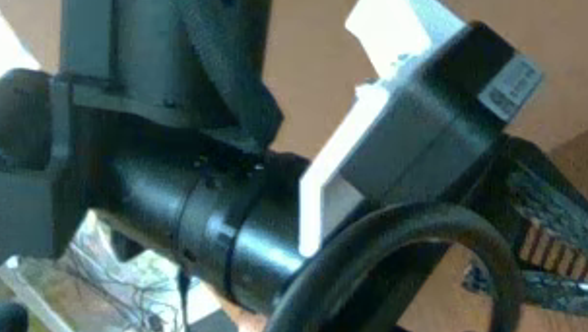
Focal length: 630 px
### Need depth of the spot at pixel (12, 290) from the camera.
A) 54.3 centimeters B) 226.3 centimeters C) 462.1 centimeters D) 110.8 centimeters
B)

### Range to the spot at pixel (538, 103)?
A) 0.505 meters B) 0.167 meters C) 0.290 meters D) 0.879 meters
D)

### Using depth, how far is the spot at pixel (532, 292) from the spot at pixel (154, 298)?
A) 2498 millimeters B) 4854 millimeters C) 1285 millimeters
A)

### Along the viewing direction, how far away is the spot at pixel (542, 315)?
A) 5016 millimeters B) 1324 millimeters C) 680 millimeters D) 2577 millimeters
C)

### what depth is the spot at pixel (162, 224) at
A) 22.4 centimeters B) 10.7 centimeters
A)

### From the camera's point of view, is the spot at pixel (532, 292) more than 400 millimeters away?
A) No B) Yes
A)

